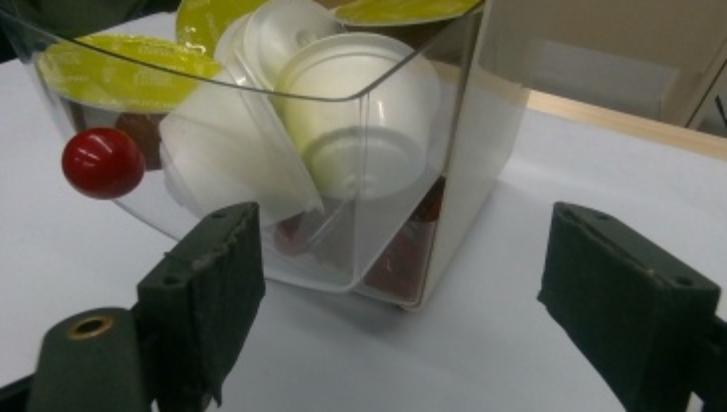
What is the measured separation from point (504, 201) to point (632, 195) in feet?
0.324

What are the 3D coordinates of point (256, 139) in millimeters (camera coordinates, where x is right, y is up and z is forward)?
(-27, 17, 110)

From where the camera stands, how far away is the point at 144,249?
0.857 feet

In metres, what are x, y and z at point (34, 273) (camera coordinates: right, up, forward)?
(-0.187, -0.038, 0.245)

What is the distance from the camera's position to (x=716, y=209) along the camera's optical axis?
1.017ft

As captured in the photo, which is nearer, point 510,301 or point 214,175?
point 214,175

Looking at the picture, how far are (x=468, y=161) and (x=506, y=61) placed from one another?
0.135 feet

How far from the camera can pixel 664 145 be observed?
1.220ft

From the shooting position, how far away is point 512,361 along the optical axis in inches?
8.50

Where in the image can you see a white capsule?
[366, 109]

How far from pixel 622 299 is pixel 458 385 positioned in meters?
0.149

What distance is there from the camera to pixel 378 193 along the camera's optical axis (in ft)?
0.405

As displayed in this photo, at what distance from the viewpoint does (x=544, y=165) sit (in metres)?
0.340

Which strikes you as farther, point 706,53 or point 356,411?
point 706,53

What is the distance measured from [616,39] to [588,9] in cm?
13.1

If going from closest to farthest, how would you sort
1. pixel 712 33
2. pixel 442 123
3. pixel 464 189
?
pixel 442 123 → pixel 464 189 → pixel 712 33

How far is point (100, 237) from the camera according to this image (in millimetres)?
267

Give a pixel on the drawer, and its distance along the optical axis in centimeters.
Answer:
(242, 173), 10.9 centimeters

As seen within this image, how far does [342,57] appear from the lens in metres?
0.133
